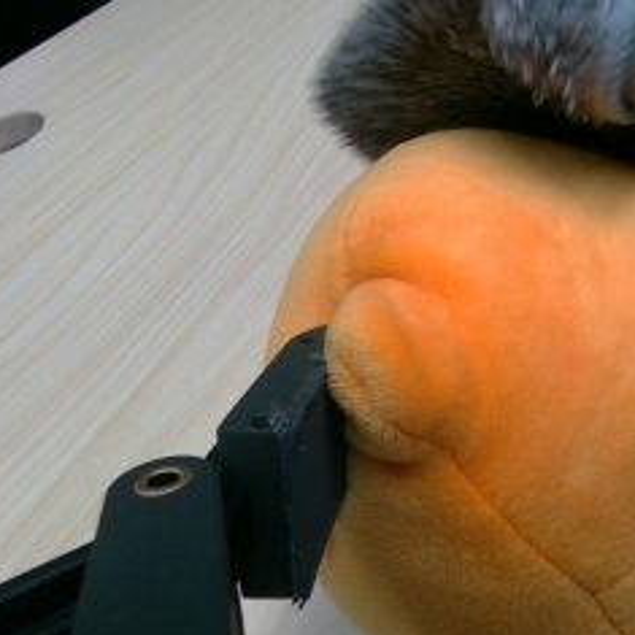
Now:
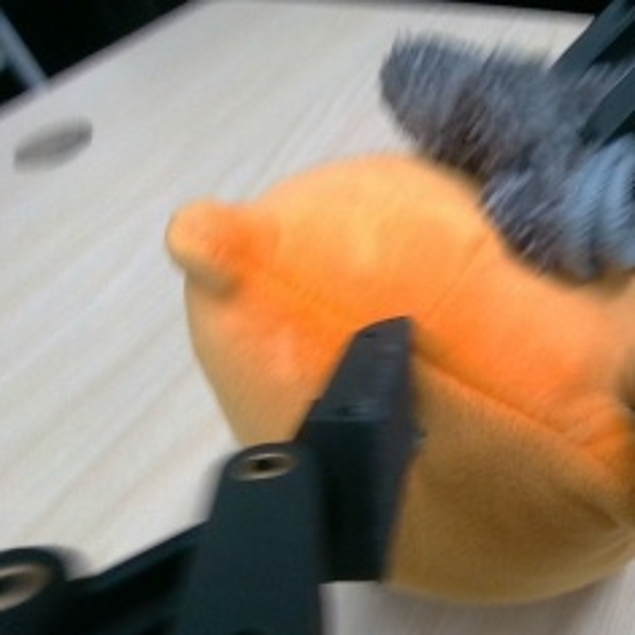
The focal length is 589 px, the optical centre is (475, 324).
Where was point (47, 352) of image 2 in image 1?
[17, 347]
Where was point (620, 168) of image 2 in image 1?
moved
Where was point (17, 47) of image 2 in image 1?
out of view
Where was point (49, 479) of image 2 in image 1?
[34, 474]
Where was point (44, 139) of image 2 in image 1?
out of view
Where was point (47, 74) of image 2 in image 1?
out of view
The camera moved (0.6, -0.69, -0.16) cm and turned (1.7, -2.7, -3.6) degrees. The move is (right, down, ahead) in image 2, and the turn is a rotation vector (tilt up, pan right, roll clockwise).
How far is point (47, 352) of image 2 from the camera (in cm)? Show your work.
Match in image 1: (17, 347)
Lens distortion: small
With the camera's turn undone = (17, 347) rotated by (-1.7, 2.7, 3.6) degrees = (59, 336)
Shift in y = 336 − 352 = -16 px
Pixels from centre = 336 − 324 = 12 px
Depth = (focal length × move down − pixels from centre × move ahead) / shift = (589 × (-0.69) − 12 × (-0.16)) / (-16) = (-406.41 − (-1.92)) / (-16) = -404.49 / (-16) = 25.3 cm
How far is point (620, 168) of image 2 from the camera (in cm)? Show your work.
Match in image 1: it moved, so can't triangulate
Depth ≈ 12.1 cm
